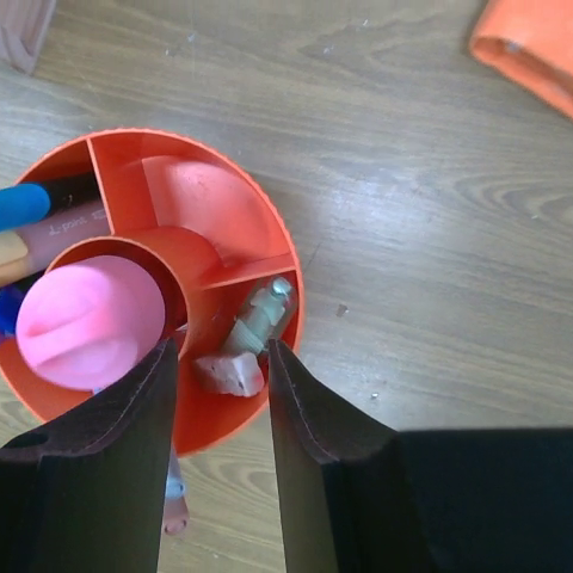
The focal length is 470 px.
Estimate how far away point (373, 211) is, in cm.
28.0
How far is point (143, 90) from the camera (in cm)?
28.4
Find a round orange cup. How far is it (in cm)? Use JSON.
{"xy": [191, 217], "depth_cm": 26.6}
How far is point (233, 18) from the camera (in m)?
0.272
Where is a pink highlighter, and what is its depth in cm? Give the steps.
Pixel: (92, 315)
Endpoints: (36, 373), (141, 267)
Size in pixels = √((141 - 36)² + (373 - 267)²) = 149 px
Physical size ≈ 4.9 cm
Depth = focal length × physical size / size in pixels = 470 × 4.9 / 149 = 15.5 cm
